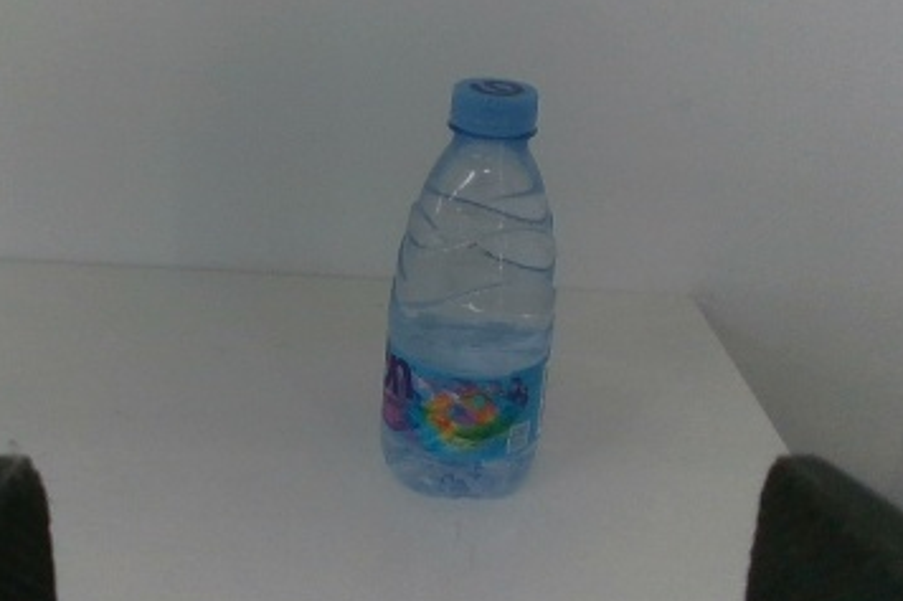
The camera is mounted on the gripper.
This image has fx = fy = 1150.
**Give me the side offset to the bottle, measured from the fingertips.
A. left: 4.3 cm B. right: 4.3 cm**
B. right: 4.3 cm

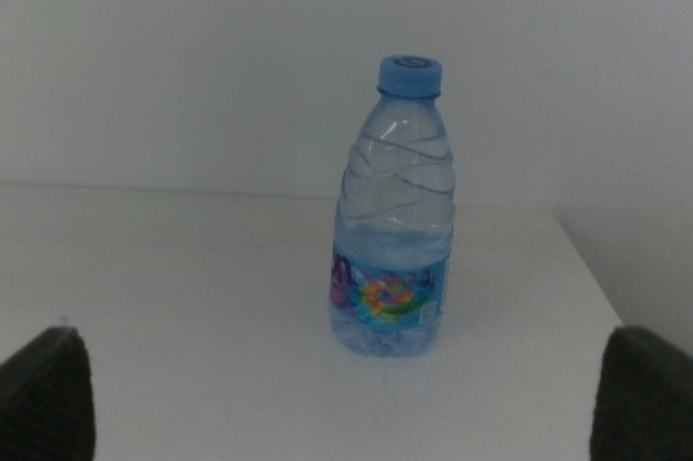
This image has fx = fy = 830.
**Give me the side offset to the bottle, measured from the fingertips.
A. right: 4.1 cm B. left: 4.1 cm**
A. right: 4.1 cm

